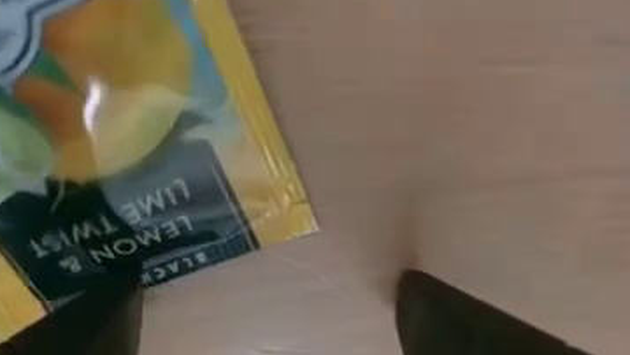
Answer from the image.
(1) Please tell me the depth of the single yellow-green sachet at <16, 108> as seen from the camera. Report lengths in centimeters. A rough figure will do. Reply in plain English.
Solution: 8 centimetres from the camera.
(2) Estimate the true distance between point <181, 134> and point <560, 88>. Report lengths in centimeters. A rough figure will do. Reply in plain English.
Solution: Somewhere around 7 centimetres.
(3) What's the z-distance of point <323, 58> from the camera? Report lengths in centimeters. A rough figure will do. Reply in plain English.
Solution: 10 centimetres.
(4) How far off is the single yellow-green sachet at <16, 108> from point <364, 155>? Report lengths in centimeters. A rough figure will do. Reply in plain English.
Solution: Around 6 centimetres.
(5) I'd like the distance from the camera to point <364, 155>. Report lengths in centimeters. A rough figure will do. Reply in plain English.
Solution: Maybe 10 centimetres.
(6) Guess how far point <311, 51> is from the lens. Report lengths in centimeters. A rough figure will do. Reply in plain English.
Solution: 10 centimetres from the camera.
